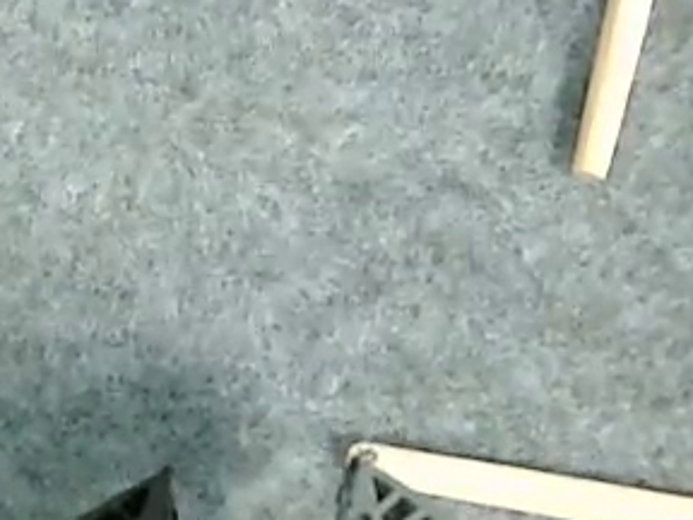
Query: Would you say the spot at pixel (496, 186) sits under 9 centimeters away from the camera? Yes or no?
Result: no
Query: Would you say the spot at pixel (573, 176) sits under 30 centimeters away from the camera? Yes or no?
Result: yes
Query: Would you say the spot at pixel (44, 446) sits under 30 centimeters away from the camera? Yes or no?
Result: yes
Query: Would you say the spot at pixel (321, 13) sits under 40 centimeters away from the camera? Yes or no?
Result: yes
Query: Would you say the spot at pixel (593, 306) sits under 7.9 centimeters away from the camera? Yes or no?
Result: no
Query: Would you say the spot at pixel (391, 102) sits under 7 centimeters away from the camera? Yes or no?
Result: no
